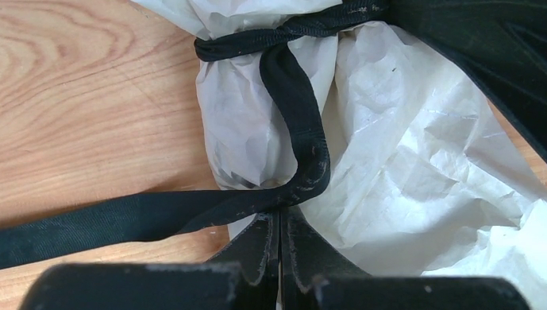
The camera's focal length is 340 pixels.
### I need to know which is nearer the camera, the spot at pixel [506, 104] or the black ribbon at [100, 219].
The spot at pixel [506, 104]

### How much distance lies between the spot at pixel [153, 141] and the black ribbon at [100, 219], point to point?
Around 1.9 inches

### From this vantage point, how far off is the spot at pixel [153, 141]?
Around 6.0 inches

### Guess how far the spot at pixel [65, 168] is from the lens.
Around 6.0 inches

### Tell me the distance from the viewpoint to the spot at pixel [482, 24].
Around 3.3 inches

